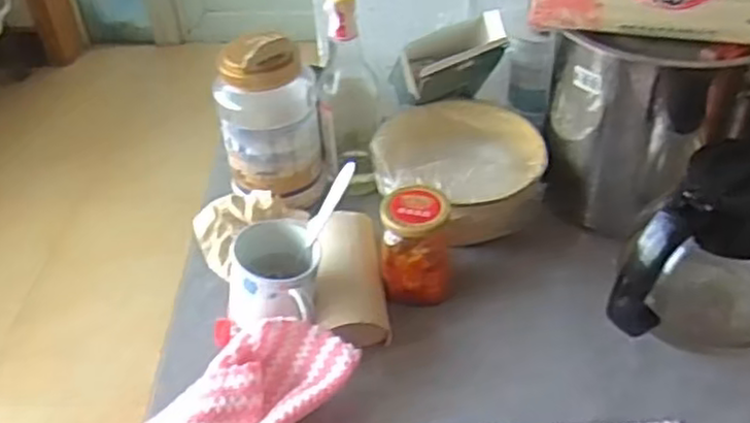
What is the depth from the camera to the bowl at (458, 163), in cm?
77.0
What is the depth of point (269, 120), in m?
0.733
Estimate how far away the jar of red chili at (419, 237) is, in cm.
70.2
